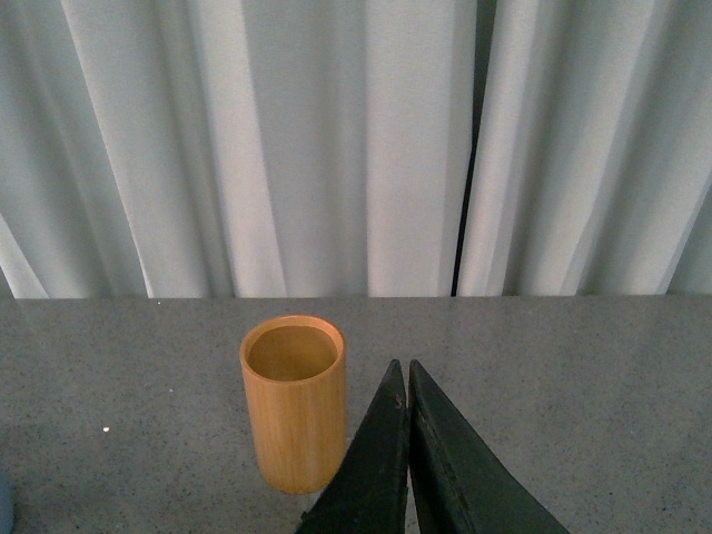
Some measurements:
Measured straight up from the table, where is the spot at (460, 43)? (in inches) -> About 13.0 inches.
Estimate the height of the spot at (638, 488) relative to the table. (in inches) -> About 0.0 inches.
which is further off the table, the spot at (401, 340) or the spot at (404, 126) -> The spot at (404, 126).
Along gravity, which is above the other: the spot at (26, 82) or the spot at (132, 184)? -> The spot at (26, 82).
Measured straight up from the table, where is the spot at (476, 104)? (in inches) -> About 10.3 inches.
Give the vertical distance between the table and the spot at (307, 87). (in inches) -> About 11.2 inches.
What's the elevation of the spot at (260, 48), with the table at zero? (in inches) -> About 12.8 inches.
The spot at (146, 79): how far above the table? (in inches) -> About 11.6 inches.
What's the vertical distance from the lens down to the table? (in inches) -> About 13.9 inches.
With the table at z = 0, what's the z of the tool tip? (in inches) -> About 11.2 inches.
